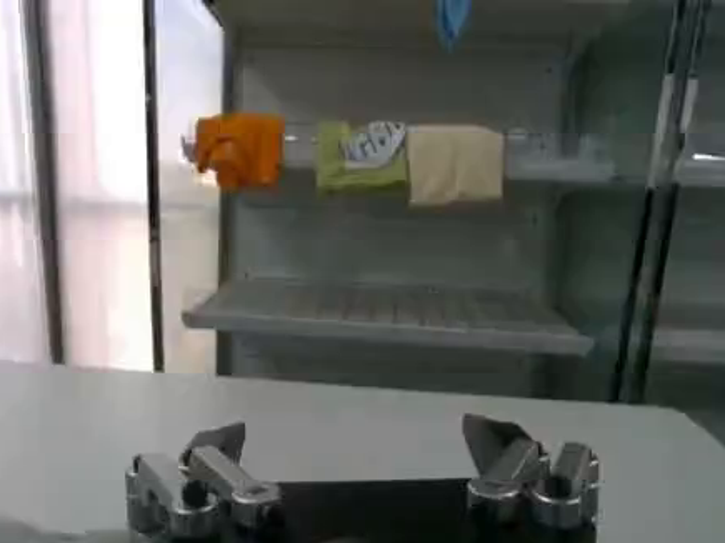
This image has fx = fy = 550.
Operator: Am I right that the cloth located at x=455, y=152 is wider than 40 cm?
Robot: nope
Operator: What's the camera's distance to the cloth located at x=455, y=152?
Robot: roughly 112.2 cm
